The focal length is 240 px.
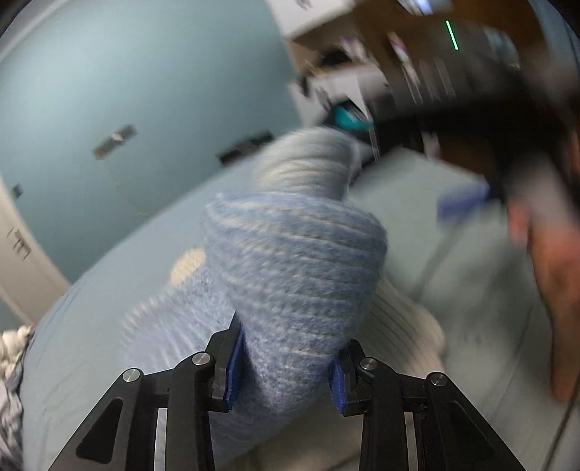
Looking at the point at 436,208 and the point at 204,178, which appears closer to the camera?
the point at 436,208

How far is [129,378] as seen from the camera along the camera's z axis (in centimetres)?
6.0

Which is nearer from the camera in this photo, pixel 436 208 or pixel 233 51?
pixel 436 208

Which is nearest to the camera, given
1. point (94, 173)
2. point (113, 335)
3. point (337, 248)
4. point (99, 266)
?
point (337, 248)

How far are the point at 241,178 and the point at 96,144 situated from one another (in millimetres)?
1365

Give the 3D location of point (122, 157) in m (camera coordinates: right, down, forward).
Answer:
(-1.166, -0.569, 1.311)

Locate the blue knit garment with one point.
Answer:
[296, 270]

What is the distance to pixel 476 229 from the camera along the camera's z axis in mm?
286

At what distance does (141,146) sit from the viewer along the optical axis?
135.6cm

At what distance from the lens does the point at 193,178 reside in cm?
165.1

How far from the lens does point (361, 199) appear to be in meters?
0.448

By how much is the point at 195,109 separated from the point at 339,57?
1.114 metres

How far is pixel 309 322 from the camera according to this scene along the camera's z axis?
82 mm

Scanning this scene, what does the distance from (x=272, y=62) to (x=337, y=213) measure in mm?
1962

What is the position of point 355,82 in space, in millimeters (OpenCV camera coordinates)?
(399, -941, 1207)

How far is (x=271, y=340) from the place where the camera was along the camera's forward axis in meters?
0.083

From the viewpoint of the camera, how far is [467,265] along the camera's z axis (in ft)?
0.821

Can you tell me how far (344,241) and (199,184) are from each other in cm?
180.1
